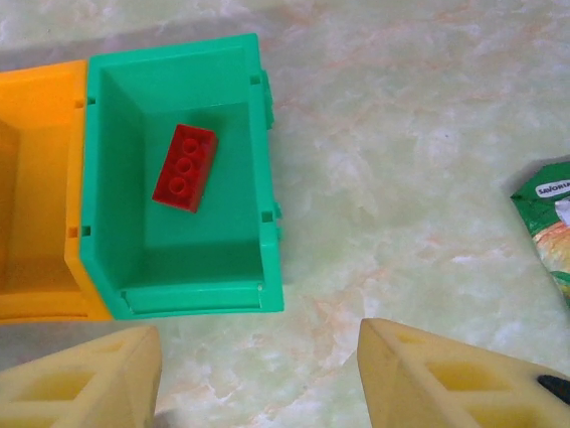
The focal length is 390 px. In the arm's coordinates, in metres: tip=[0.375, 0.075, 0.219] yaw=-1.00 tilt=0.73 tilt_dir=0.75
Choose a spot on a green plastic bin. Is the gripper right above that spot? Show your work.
Green plastic bin: pixel (158, 259)
Spot straight below the gripper: (302, 312)
Offset right in the image ≈ -0.110 m
Offset up in the image ≈ 0.042 m
Image right, in the arm's axes = (cos(yaw), sin(yaw)) = (cos(-1.00), sin(-1.00)) = (0.540, -0.841)
Image up, in the arm's axes = (-sin(yaw), cos(yaw)) = (0.841, 0.540)
Move = offset right * image right + offset up * image up = -0.110 * (0.540, -0.841) + 0.042 * (0.841, 0.540) = (-0.024, 0.115) m
Goal = tip + move = (0.375, 0.075) + (-0.024, 0.115) = (0.351, 0.190) m
Length of the move = sqrt((-0.024)^2 + 0.115^2) = 0.117 m
Lined up (within 0.02 m)? 0.117 >= 0.02, so no
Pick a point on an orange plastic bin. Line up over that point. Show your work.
Orange plastic bin: pixel (5, 130)
Spot straight below the gripper: (302, 312)
Offset right in the image ≈ -0.244 m
Offset up in the image ≈ 0.154 m
Image right, in the arm's axes = (cos(yaw), sin(yaw)) = (cos(-1.00), sin(-1.00)) = (0.540, -0.841)
Image up, in the arm's axes = (-sin(yaw), cos(yaw)) = (0.841, 0.540)
Move = offset right * image right + offset up * image up = -0.244 * (0.540, -0.841) + 0.154 * (0.841, 0.540) = (-0.002, 0.288) m
Goal = tip + move = (0.375, 0.075) + (-0.002, 0.288) = (0.373, 0.363) m
Length of the move = sqrt((-0.002)^2 + 0.288^2) = 0.288 m
Already lined up (within 0.02 m)? 0.288 >= 0.02, so no
